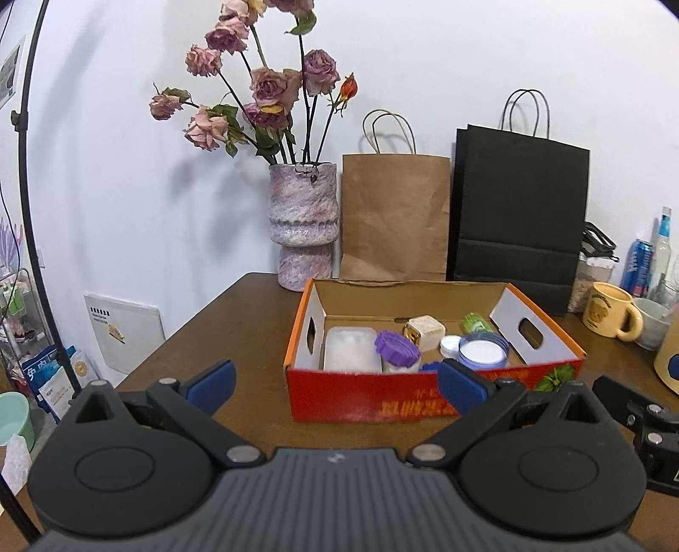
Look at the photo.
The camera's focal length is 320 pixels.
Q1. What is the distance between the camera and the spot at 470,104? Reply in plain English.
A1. Close to 20.5 inches.

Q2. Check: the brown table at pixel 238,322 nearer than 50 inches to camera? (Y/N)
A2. Y.

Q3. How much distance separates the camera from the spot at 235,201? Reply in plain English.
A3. Estimated at 27.3 inches.

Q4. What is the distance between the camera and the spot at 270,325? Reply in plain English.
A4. 19.3 inches from the camera.

